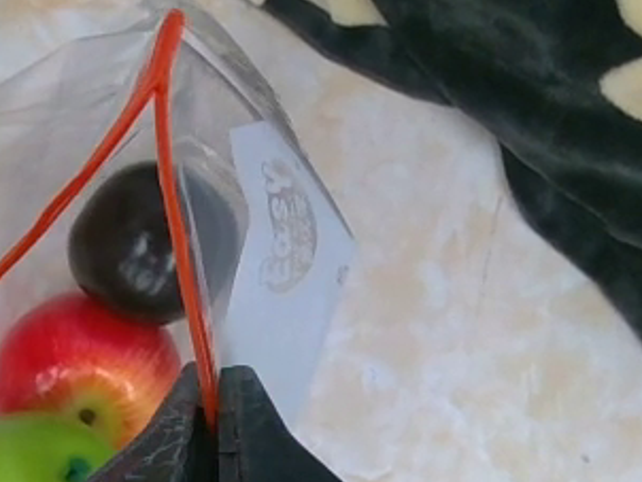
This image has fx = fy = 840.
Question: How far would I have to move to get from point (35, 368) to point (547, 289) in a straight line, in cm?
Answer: Roughly 28.3 cm.

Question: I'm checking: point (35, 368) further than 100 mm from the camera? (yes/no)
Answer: Yes.

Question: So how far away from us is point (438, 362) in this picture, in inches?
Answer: Roughly 17.4 in.

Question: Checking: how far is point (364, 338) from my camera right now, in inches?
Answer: Roughly 16.8 in.

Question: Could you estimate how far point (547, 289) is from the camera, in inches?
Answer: Roughly 18.4 in.

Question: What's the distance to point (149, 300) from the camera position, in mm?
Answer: Roughly 313 mm.

